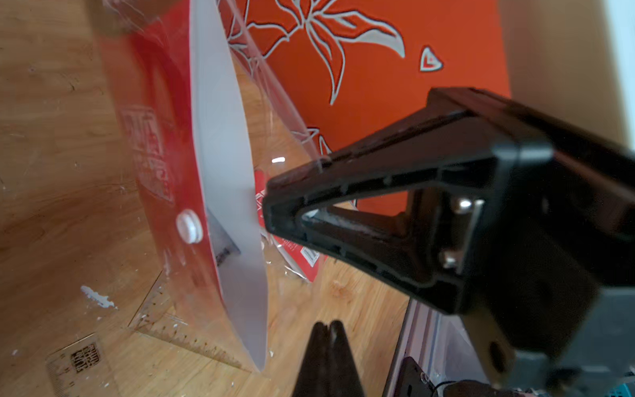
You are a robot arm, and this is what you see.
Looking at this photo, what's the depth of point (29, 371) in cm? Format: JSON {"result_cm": 19.7}
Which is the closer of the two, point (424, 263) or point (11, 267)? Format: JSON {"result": "point (424, 263)"}
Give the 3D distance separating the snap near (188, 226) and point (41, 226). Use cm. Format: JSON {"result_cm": 23.8}
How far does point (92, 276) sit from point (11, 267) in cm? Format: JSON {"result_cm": 4.9}
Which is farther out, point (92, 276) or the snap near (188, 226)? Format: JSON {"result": "point (92, 276)"}
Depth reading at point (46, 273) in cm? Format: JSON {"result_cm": 22.4}
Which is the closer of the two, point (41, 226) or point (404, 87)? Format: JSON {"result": "point (41, 226)"}
